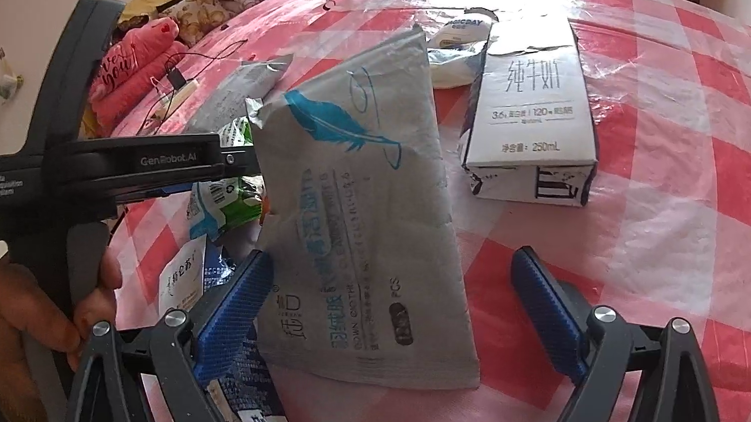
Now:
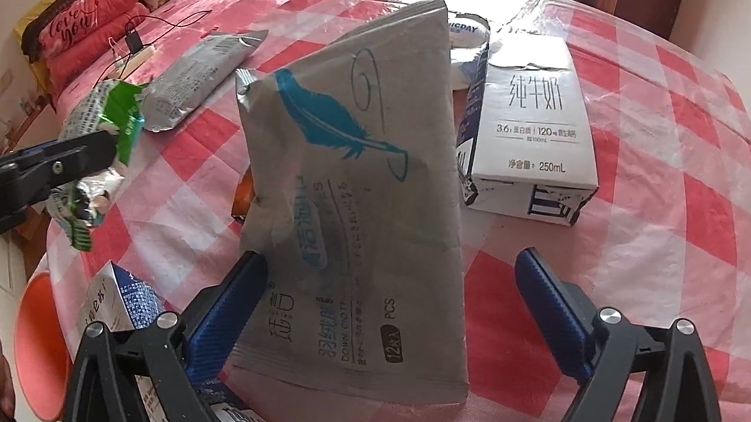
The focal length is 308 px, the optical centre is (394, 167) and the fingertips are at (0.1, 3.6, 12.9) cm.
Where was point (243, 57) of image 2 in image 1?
[273, 81]
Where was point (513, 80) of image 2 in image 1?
[511, 66]
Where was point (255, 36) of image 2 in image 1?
[281, 61]
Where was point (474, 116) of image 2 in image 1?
[473, 107]
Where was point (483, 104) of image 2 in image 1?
[480, 94]
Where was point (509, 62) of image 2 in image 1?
[508, 49]
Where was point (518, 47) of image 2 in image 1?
[515, 34]
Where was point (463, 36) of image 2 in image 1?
[469, 31]
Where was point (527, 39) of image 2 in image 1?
[526, 24]
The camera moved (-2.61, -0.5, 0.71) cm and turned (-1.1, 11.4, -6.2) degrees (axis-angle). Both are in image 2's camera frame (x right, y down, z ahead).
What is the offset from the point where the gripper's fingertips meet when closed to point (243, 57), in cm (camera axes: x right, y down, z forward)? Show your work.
In image 1: (273, 81)
Lens distortion: too large to triangulate
Estimated depth ≈ 24.7 cm
Right of the camera ≈ -14.0 cm
Down from the camera ≈ -10.3 cm
From the fingertips = (right, down, depth) - fingertips = (-14.0, -10.3, 24.7) - (0.1, 3.6, 12.9) = (-14.1, -13.9, 11.8) cm
Between the fingers? no
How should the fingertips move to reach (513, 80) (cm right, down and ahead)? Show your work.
In image 1: (511, 66)
Lens distortion: small
With the camera's turn undone = (511, 66) rotated by (1.1, -11.4, 6.2) degrees = (455, 75)
Disparity in x = 455 - 513 = -58 px
Pixels from centre = 455 - 394 = 61 px
Depth = (focal length × move right - pixels from centre × move ahead) / disparity = (308 × (-2.61) - 61 × 0.71) / (-58) = (-803.88 - 43.31) / (-58) = -847.19 / (-58) = 14.6 cm
Right of the camera ≈ 6.1 cm
Down from the camera ≈ -4.5 cm
From the fingertips = (right, down, depth) - fingertips = (6.1, -4.5, 14.6) - (0.1, 3.6, 12.9) = (6.0, -8.1, 1.7) cm
Between the fingers? no
